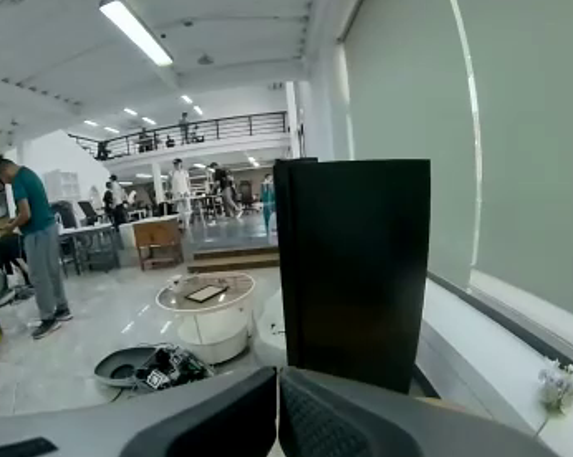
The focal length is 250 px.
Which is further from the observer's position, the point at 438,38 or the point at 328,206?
the point at 438,38

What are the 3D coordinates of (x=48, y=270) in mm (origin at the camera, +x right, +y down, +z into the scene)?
(-2215, 347, 1783)

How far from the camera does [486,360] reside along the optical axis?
665mm

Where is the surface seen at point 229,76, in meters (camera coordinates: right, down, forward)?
(-0.820, -2.235, 3.383)

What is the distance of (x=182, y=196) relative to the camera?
4.90 metres

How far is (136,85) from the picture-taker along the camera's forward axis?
10.801ft

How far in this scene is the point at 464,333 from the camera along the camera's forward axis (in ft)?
2.75

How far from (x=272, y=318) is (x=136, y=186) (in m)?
4.99

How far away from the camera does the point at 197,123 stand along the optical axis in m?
4.96

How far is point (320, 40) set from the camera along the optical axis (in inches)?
96.40

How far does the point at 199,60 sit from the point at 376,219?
111.22 inches

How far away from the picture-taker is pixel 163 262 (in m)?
3.65

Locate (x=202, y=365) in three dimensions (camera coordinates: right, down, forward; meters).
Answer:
(-0.459, 0.744, 1.214)

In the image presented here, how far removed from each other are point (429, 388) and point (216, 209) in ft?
15.85

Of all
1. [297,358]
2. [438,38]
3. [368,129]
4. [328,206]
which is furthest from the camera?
[368,129]

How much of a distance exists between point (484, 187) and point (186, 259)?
12.650 ft

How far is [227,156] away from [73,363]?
4602 mm

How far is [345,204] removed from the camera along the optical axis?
58.5 cm

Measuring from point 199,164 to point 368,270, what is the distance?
203.67 inches

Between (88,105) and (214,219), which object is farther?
(214,219)

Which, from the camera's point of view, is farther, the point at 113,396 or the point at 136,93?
the point at 136,93

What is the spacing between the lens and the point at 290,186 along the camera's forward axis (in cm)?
58.3

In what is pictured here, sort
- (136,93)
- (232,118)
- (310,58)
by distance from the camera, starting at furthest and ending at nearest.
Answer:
(232,118) > (136,93) > (310,58)
